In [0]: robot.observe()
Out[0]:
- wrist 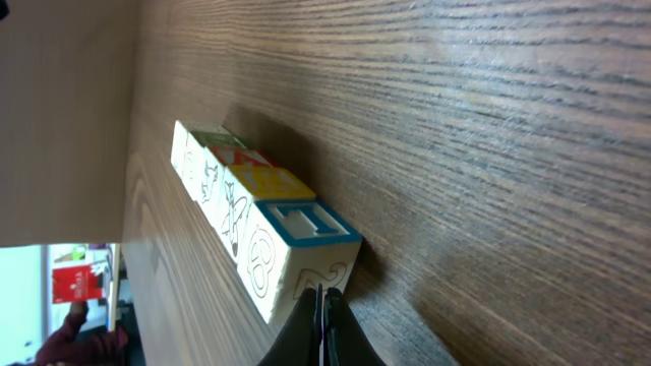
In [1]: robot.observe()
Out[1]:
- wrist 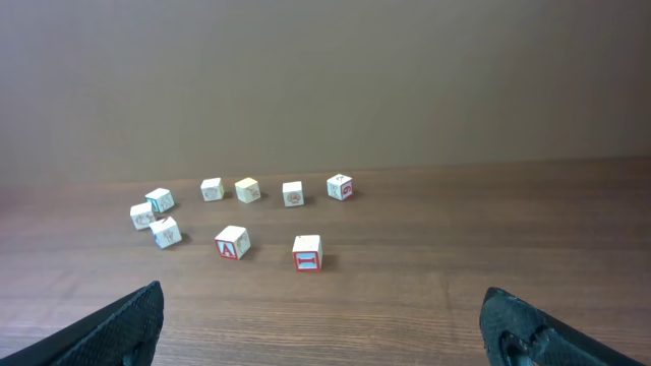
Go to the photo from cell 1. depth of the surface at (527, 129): 0.553 m.
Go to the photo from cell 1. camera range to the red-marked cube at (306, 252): 0.373 m.
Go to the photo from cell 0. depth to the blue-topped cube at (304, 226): 0.110 m.
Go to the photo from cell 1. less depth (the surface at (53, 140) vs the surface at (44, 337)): The surface at (44, 337).
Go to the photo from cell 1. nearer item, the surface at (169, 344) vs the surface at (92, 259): The surface at (169, 344).
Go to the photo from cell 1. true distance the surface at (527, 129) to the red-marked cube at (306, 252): 0.439 m.
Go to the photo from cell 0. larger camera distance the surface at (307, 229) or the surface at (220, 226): The surface at (220, 226).
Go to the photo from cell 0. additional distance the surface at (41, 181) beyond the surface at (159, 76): 0.176 m.
